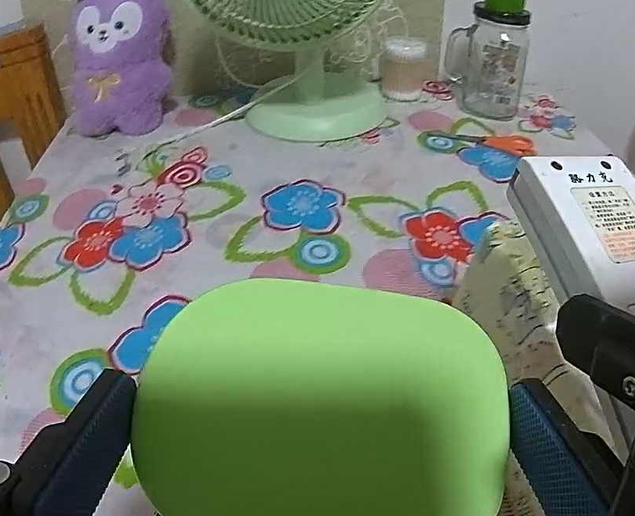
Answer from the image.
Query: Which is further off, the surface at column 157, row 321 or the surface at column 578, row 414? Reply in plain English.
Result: The surface at column 157, row 321, by depth.
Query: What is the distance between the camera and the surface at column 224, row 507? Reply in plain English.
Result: I'd say 9.5 centimetres.
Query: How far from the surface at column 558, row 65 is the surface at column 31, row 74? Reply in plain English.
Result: It's about 80.2 centimetres.
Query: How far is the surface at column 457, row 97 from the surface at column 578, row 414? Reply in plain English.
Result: It's about 54.4 centimetres.
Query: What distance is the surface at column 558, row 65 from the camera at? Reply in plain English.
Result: 67.7 centimetres, roughly.
